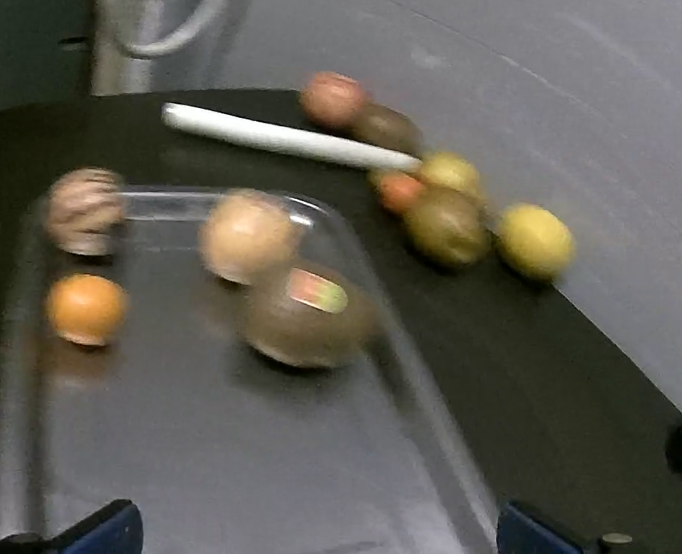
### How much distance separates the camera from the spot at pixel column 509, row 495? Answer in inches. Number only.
10.0

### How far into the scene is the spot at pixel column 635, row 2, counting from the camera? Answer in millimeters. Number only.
334

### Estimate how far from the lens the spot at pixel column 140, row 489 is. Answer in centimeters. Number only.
20.1

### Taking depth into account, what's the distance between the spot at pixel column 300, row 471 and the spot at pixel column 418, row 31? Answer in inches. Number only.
16.7

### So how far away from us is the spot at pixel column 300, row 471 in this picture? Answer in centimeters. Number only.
23.2

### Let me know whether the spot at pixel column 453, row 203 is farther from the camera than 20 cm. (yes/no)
Yes

